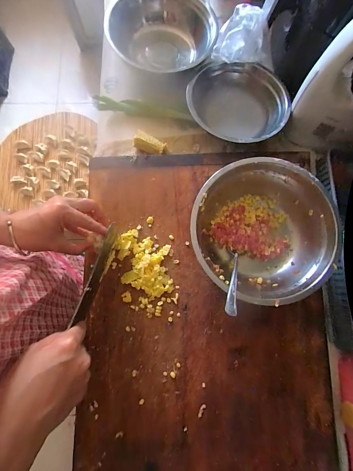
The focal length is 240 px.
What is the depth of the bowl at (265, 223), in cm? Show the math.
Edges: (190, 231), (340, 231)
Physical size ~ 23.3 cm
Size in the image = 340 - 190 = 150 px
Depth = focal length * physical size / size in the image = 240 * 23.3 / 150 = 37.3 cm
